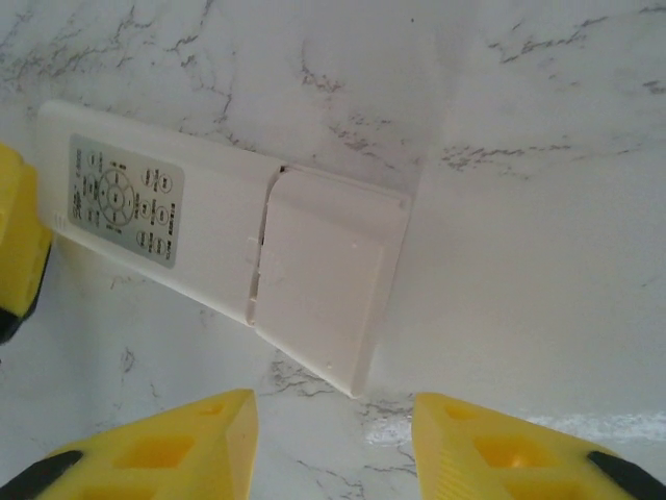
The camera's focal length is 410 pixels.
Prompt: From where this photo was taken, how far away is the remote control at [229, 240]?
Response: 0.128 m

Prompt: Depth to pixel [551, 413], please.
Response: 0.112 m

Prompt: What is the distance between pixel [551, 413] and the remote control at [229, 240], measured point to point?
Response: 0.105 m

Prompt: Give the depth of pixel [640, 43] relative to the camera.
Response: 0.090 m

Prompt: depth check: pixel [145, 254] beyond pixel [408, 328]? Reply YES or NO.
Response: YES

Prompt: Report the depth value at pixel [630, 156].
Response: 0.094 m

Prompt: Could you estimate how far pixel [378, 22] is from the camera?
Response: 0.115 m

